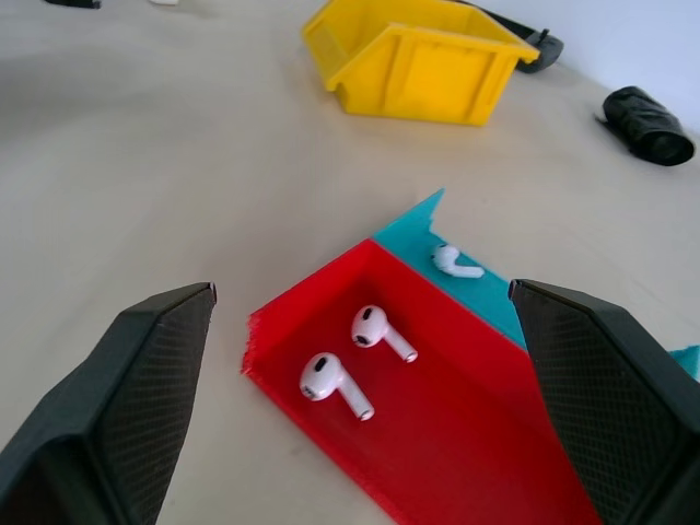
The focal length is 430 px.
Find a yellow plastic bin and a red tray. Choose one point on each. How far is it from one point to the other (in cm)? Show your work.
Yellow plastic bin: pixel (405, 59), depth ≈ 34.0 cm
Red tray: pixel (457, 447), depth ≈ 17.6 cm
Offset across the image ≈ 23.7 cm
Depth offset = 34.0 - 17.6 = 16.4 cm
Total distance = √(offset across the image² + depth offset²) = √(23.7² + 16.4²) = 28.8 cm
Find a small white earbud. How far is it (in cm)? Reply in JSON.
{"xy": [324, 376], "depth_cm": 17.1}
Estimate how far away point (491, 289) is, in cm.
25.0
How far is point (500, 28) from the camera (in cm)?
40.6
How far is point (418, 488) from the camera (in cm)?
16.1
